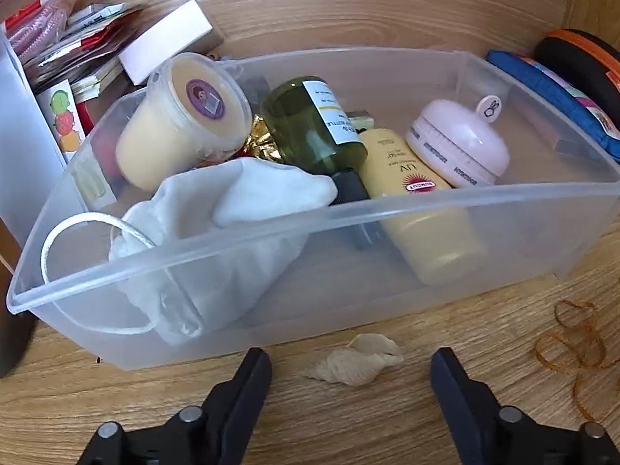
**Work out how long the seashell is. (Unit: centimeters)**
3.2 cm

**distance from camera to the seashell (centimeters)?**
11.5 cm

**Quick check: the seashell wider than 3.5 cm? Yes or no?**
no

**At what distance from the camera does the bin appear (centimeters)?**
7.2 cm

